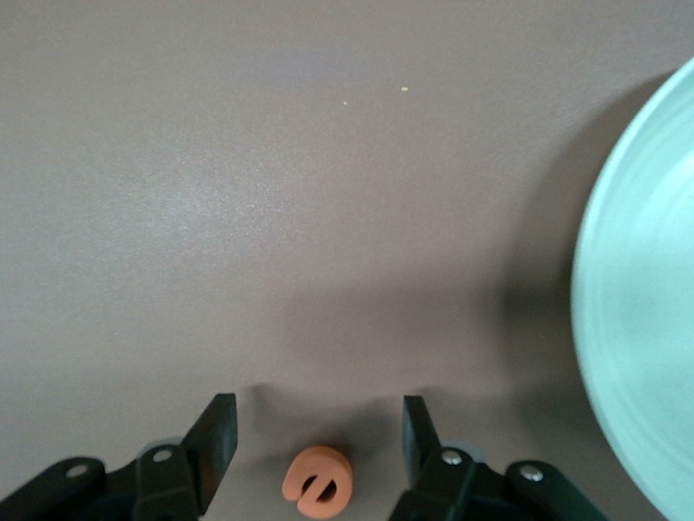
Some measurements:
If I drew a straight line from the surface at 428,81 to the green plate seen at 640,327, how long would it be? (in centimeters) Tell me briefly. About 12.3 cm.
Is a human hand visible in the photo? No, none is visible.
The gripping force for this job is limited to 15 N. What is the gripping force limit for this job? 15 N
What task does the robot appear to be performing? The gripper appears to be positioned to pick up a small item from the surface.
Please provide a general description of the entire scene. Two black gripper fingers extend into view from the bottom edge, with a small orange object shaped like a letter or numeral between them. A pale turquoise round item, partly out of frame, occupies the right side. The surface beneath is plain and greyish, with soft shadows and a few tiny specks.
